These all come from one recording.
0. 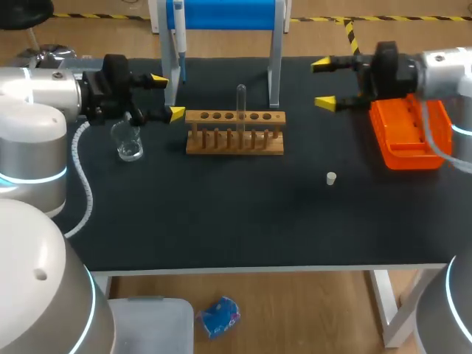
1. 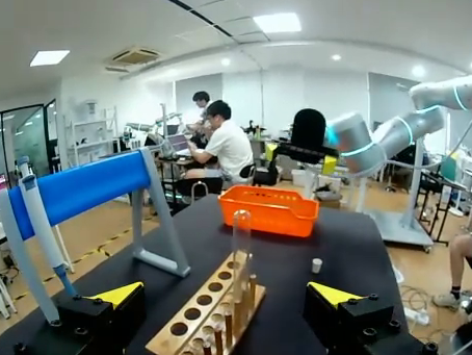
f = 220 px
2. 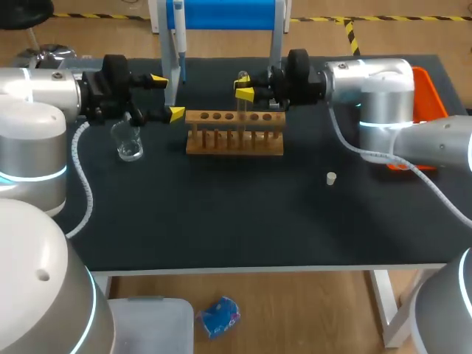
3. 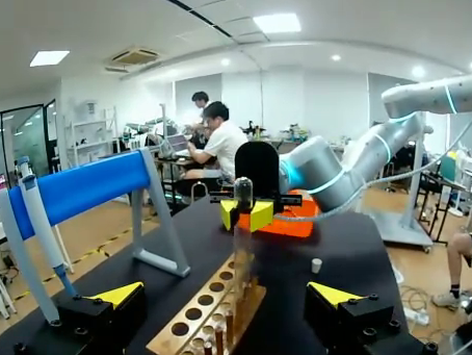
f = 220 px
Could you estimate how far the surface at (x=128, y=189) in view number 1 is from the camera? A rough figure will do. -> About 1 ft.
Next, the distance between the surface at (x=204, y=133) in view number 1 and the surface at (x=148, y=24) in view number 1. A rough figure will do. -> About 6 ft.
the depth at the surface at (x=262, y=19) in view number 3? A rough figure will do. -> About 8 ft.
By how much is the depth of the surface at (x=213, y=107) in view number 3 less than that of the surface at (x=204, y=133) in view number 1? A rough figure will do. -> 4 ft.
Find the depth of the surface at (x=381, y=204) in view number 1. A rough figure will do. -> About 9 ft.
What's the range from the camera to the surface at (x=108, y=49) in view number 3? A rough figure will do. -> About 9 ft.
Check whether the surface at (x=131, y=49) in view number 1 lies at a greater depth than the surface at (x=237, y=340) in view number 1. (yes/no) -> Yes.
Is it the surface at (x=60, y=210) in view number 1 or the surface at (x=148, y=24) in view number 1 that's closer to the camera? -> The surface at (x=60, y=210) in view number 1.
